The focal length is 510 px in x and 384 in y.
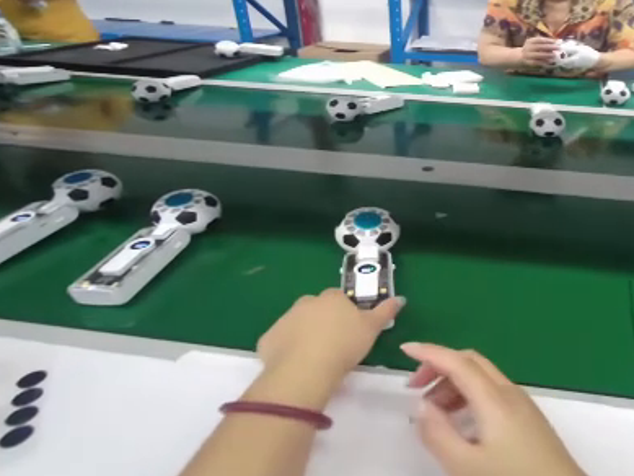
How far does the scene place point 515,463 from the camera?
29.7 centimetres

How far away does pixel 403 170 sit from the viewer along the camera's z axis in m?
0.78

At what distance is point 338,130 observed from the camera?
1.02 meters

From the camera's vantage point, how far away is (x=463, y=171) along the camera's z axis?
2.520 ft

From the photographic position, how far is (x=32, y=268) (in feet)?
2.19

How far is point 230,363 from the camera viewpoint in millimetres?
489

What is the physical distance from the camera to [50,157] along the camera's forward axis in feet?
6.77

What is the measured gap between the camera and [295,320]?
0.43 meters
